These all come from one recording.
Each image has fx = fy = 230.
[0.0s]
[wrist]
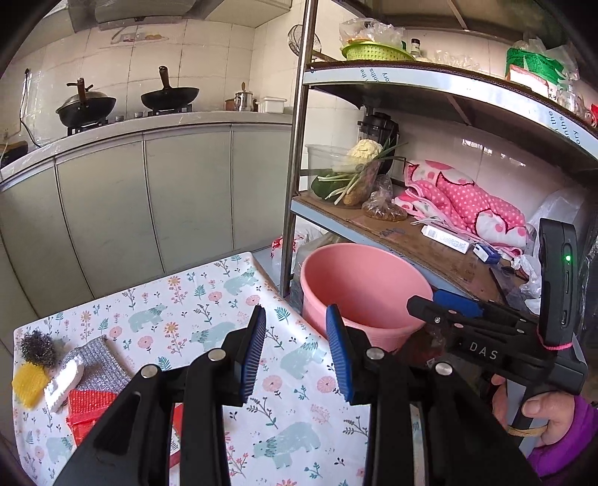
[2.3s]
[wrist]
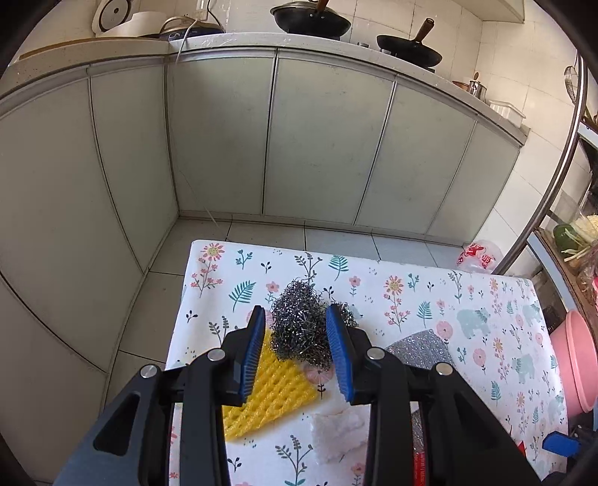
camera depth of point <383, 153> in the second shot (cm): 74.7
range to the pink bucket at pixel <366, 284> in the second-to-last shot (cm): 46.9
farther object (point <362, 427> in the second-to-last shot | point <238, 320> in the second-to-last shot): point <238, 320> in the second-to-last shot
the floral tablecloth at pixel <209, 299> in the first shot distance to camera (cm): 32.9
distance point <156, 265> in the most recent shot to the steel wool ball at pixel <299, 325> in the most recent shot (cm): 82.0
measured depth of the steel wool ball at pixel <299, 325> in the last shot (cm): 12.7
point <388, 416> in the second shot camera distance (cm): 4.9
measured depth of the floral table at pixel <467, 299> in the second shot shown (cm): 21.6
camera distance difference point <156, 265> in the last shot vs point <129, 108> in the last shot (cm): 35.2
